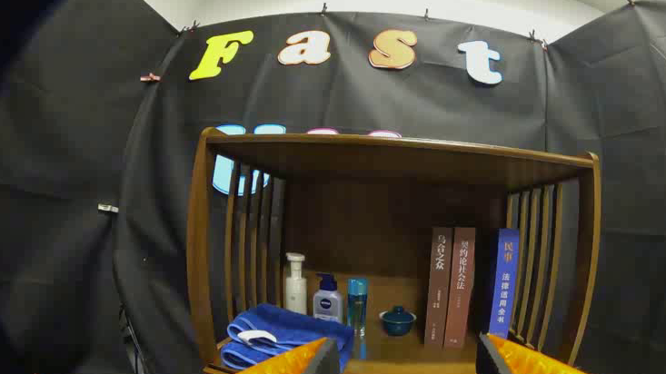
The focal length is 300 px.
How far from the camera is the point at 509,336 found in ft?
1.46

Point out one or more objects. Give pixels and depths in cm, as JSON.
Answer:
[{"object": "small teal bowl", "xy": [396, 320], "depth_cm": 51.5}, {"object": "wooden cabinet", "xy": [394, 242], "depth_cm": 66.8}, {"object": "folded blue towel", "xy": [274, 334], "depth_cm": 40.0}]

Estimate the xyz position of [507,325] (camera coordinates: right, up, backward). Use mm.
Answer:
(297, -282, -404)

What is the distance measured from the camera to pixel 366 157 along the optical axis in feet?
1.45

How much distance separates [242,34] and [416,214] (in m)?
1.59

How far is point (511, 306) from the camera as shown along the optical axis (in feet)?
1.35

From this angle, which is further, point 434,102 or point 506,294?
point 434,102

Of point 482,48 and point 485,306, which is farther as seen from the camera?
point 482,48

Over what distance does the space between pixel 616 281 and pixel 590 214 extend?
0.63 m

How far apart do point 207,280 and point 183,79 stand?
1.48 metres

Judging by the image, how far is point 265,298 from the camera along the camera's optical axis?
0.59m

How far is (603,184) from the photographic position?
720mm

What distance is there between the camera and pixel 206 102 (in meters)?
1.35

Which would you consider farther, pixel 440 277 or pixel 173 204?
pixel 173 204

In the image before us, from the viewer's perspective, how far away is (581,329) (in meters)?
0.24

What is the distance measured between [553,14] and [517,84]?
3.486 ft

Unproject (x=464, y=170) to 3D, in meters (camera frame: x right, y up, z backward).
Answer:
(0.213, 0.035, -0.453)

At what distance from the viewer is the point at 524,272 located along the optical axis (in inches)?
18.00
